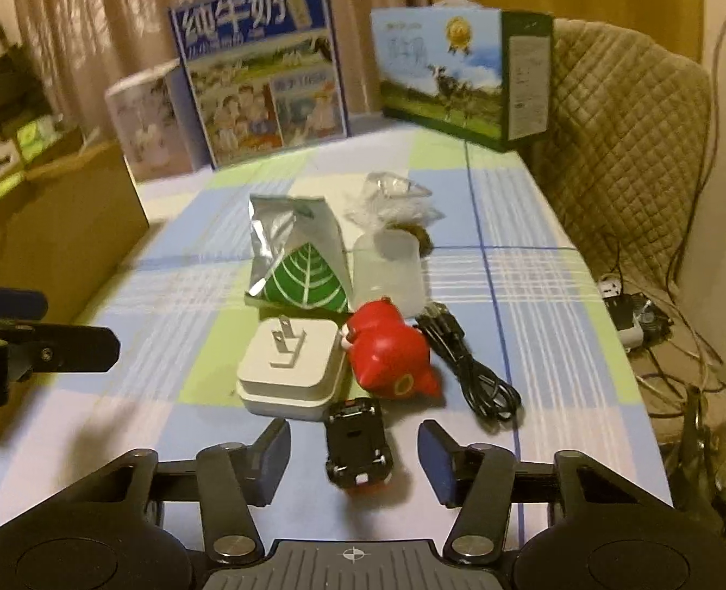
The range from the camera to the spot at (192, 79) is 50 cm.
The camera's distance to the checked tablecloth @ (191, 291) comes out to 36 cm.
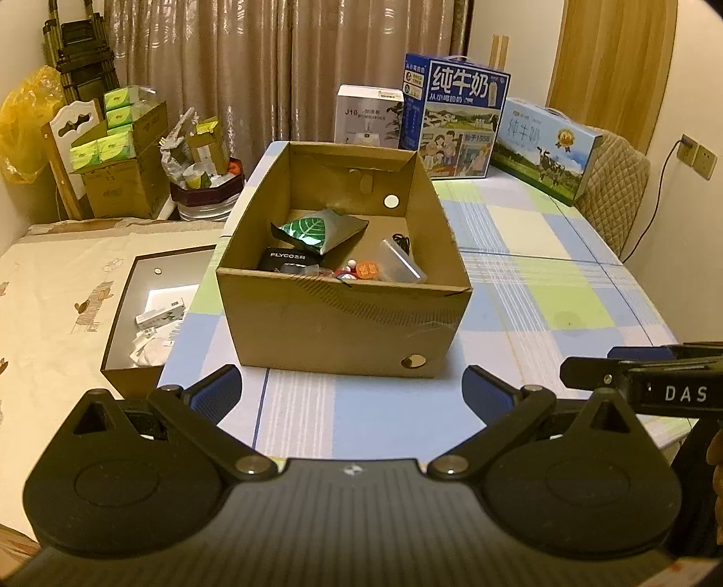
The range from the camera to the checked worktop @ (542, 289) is 48 cm.
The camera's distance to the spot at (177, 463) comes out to 5 cm.
